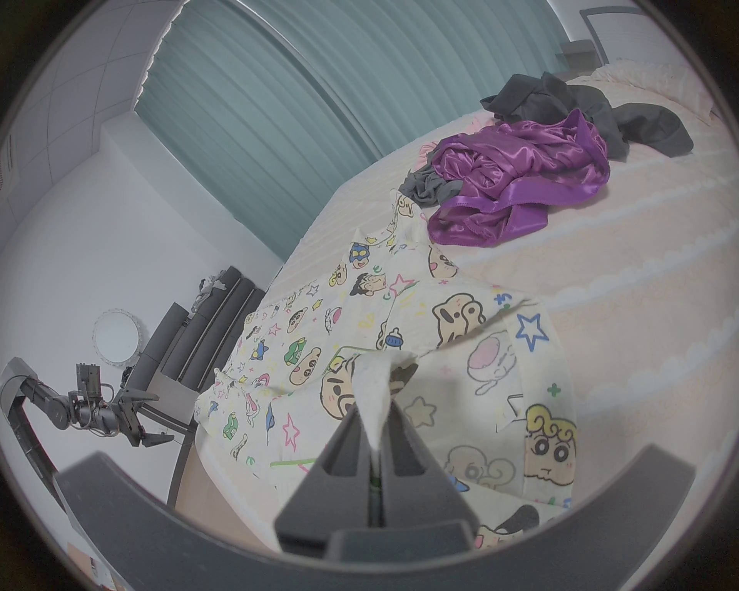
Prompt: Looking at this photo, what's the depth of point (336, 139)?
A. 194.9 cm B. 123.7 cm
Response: B

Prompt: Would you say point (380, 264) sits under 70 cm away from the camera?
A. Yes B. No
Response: A

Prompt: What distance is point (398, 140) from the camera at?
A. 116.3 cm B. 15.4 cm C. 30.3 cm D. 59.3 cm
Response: A

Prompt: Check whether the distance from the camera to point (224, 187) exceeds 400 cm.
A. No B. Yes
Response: A

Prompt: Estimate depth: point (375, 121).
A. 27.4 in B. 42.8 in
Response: B

